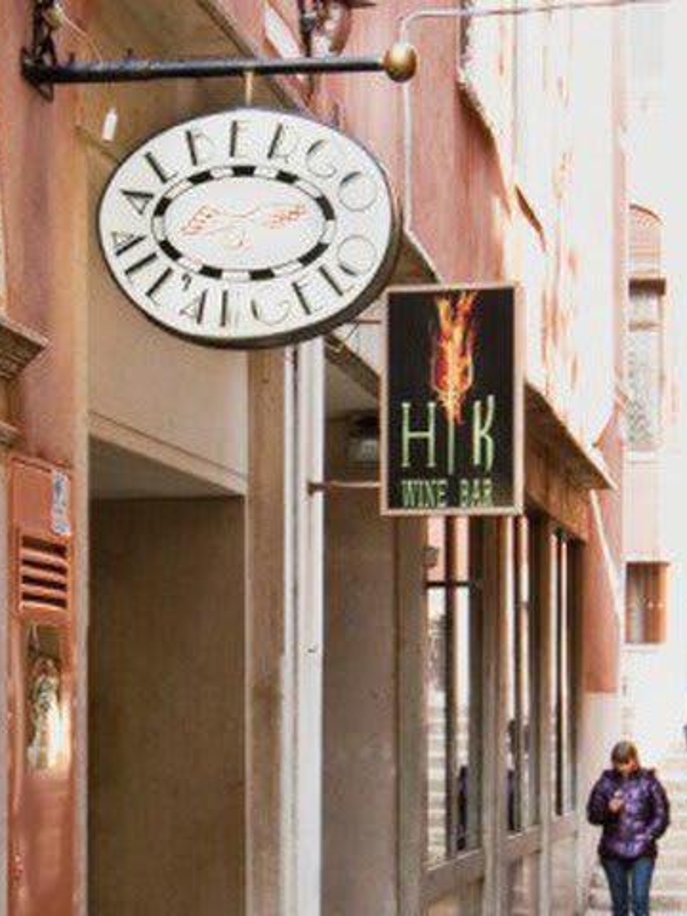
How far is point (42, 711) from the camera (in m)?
9.84
